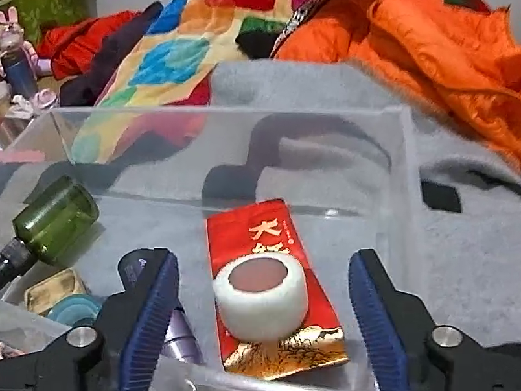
[request] With the camera looking straight north, which compass direction, east or west, leads from the red packet @ (x=254, y=229) toward the green bottle @ (x=64, y=211)?
[reply] west
[request] From the camera's view, is it untrue that the red packet @ (x=254, y=229) is not to the left of the green bottle @ (x=64, y=211)?
[reply] no
[request] First claim: the red packet @ (x=254, y=229) is not nearer the camera than the white tape roll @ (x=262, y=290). Second claim: the white tape roll is not nearer the camera than the red packet @ (x=254, y=229). Which is mistaken, the second claim or the first claim?
[reply] the second claim
[request] After applying np.flipud to the image, which would appear lower, the red packet @ (x=254, y=229) or the white tape roll?
[reply] the red packet
[request] With one ping from a sonar on the camera, would it pick up the echo off the green bottle @ (x=64, y=211) after the one off the white tape roll?
[reply] yes
